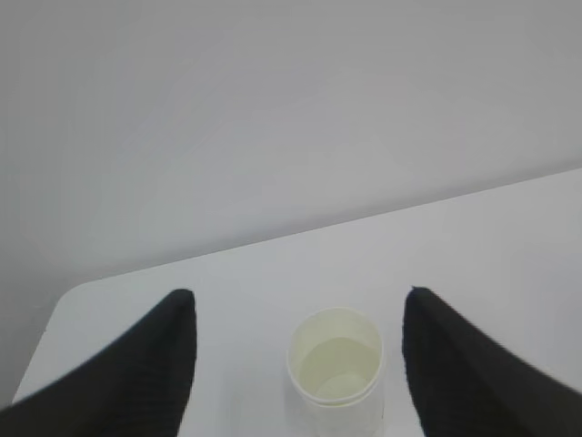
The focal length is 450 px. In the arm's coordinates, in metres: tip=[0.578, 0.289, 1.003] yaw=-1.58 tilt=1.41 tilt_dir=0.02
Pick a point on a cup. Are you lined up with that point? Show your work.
Cup: at (336, 369)
Going straight down, the gripper lands: below the picture
Error right in the picture ≈ 0.001 m
Error up in the picture ≈ 0.151 m
Picture right, in the arm's axes = (cos(yaw), sin(yaw)) = (cos(-1.58), sin(-1.58)) = (-0.009, -1.000)
Picture up, in the arm's axes = (-sin(yaw), cos(yaw)) = (1.000, -0.009)
Move = error right * picture right + error up * picture up = 0.001 * (-0.009, -1.000) + 0.151 * (1.000, -0.009) = (0.151, -0.002) m
New position = tip + move = (0.578, 0.289) + (0.151, -0.002) = (0.729, 0.287) m
Distance to move = sqrt(0.151^2 + (-0.002)^2) = 0.151 m
Lined up (within 0.02 m)? 0.151 >= 0.02, so no
